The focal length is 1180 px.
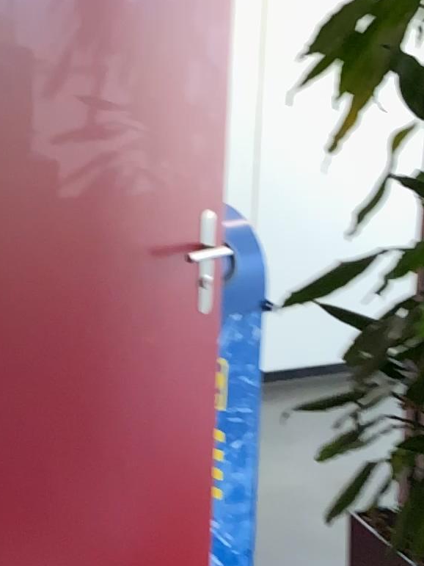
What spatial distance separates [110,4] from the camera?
2234 millimetres

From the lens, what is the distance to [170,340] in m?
2.57

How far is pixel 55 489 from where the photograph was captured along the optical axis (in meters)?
2.36

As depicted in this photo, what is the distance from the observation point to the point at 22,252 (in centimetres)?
218

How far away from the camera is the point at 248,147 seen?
4.70 m

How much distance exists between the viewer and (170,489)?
267 centimetres

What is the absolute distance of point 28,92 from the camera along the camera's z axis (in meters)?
2.11

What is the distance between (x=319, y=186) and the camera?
4.71 m
